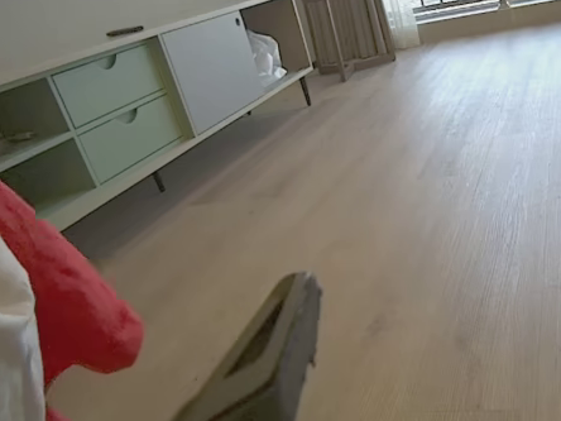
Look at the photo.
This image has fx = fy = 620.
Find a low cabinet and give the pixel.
x=137, y=100
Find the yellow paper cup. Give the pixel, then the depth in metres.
Not in view
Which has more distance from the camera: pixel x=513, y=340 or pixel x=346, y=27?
Pixel x=346, y=27
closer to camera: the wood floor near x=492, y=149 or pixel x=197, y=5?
The wood floor near x=492, y=149
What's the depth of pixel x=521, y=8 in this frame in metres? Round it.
About 3.4m
